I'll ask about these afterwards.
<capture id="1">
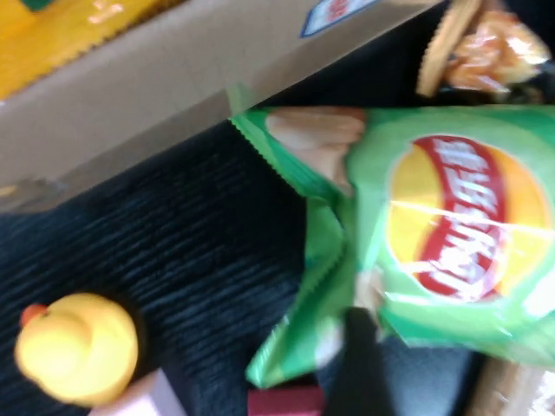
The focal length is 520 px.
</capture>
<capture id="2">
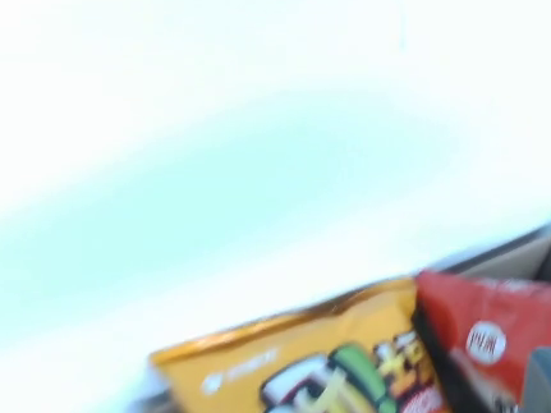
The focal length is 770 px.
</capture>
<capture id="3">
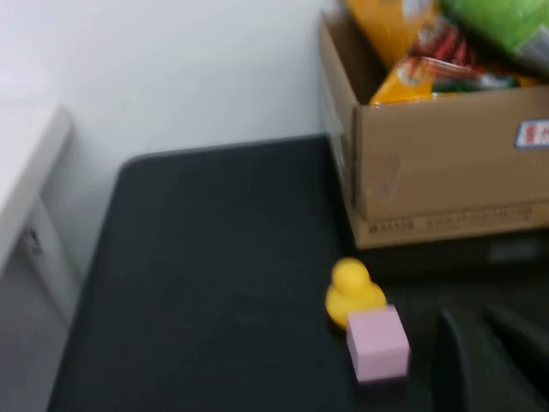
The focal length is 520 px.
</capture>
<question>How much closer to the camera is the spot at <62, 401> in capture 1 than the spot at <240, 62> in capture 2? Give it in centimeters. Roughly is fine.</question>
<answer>5 cm.</answer>
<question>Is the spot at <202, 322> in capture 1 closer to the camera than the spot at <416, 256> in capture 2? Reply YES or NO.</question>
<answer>YES.</answer>
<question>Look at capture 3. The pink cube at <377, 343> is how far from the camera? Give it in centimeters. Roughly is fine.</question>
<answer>About 37 cm.</answer>
